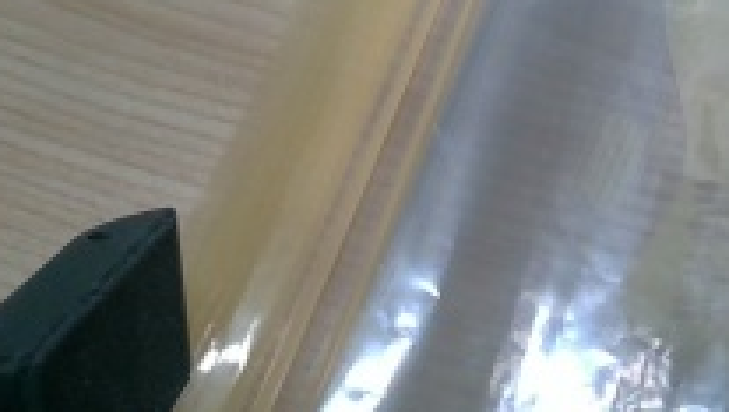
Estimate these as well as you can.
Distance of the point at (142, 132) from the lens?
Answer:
12.8cm
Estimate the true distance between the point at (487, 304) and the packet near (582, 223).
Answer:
2.0cm
